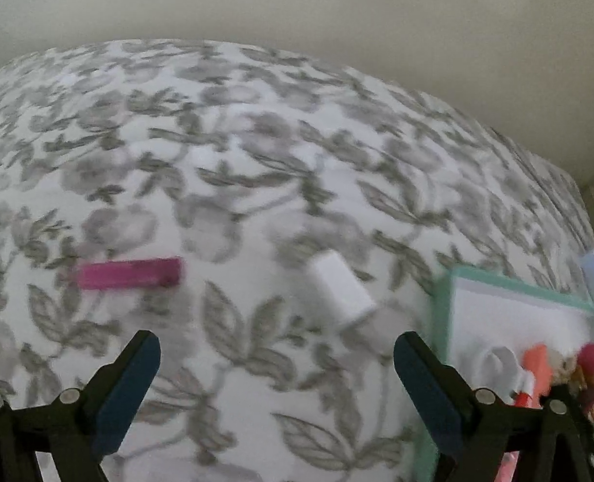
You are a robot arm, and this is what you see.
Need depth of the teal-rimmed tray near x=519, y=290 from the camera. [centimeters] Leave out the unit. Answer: 20.9
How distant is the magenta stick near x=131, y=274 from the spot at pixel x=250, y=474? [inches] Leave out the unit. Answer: 6.1
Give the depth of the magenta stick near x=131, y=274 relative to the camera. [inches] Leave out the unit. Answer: 7.1
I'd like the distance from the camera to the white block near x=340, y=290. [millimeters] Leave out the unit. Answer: 167
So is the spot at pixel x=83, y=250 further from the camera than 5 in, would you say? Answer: yes
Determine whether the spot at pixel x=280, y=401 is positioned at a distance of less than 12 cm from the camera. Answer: no
